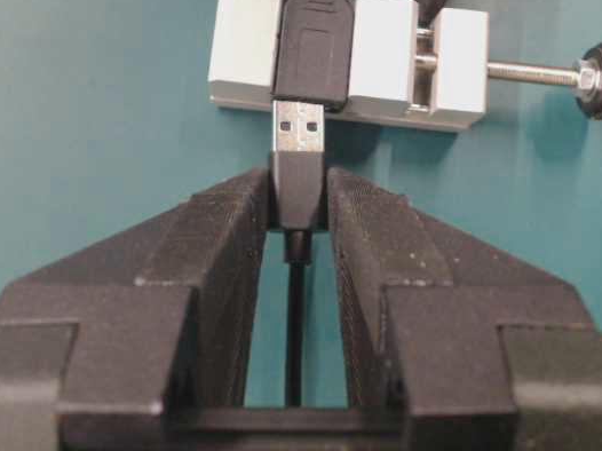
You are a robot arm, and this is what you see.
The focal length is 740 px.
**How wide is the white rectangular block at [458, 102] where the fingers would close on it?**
1.1 centimetres

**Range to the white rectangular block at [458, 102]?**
16.6 centimetres

